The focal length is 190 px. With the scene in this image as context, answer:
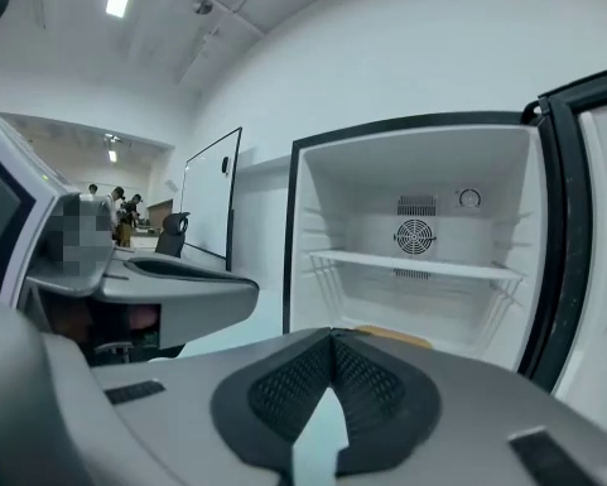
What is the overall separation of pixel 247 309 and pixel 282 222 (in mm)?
1232

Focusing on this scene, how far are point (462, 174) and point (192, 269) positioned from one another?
449 millimetres

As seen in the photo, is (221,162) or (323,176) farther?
(221,162)

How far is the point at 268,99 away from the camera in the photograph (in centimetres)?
126.2

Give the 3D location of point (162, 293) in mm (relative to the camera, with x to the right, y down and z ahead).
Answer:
(-66, 24, 79)

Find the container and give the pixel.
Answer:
(396,336)

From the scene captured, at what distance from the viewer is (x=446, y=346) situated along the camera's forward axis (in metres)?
0.340

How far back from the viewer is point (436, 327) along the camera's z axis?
1.186 ft

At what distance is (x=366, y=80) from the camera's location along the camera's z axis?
0.758 metres

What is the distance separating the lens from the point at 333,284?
46.7 cm

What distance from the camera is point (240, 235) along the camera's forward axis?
1677 mm

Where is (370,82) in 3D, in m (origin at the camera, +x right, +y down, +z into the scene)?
(0.317, -0.817, 0.745)

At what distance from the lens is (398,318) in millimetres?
422

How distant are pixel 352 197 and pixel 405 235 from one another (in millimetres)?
169

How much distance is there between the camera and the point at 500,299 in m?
0.216

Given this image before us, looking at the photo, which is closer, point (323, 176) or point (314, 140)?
point (314, 140)

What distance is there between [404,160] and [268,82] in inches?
63.19

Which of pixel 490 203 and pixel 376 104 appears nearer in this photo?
pixel 490 203
